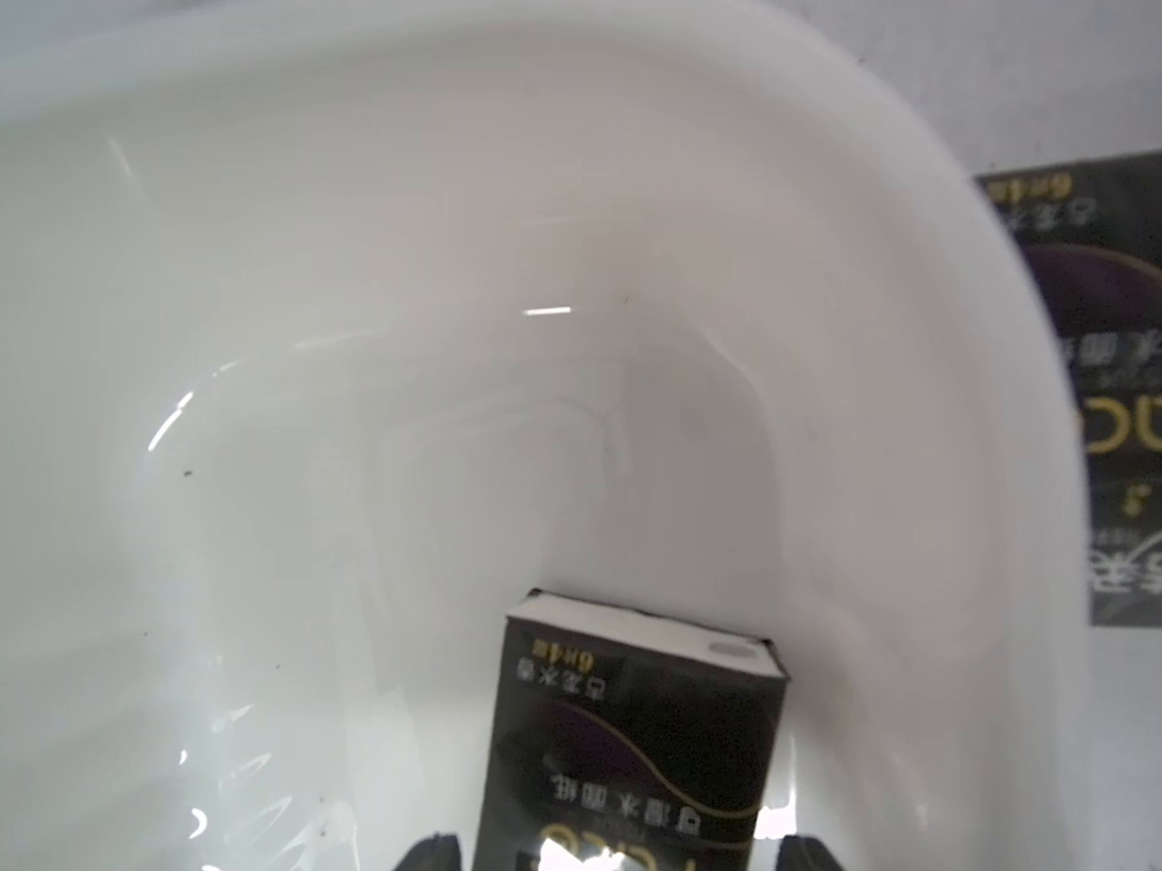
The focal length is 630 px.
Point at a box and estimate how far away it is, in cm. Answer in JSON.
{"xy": [638, 702], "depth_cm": 10.3}
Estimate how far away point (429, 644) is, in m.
0.13
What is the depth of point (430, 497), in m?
0.12
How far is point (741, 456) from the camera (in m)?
0.12
